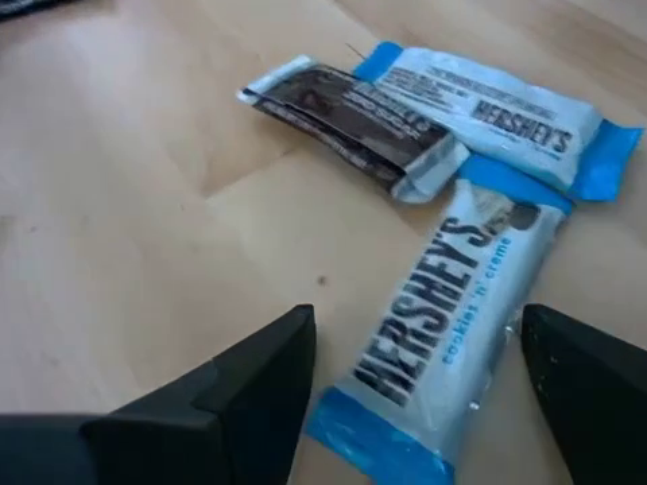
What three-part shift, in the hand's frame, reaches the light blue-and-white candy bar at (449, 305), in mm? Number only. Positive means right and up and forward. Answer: [6, 6, -2]
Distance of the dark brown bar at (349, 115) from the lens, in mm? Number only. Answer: 134
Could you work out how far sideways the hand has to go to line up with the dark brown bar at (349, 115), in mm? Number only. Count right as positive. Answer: -20
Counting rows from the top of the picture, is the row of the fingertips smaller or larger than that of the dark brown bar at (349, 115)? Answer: larger
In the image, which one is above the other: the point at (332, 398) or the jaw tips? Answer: the jaw tips
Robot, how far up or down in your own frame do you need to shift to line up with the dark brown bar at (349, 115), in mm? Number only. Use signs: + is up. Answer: 47
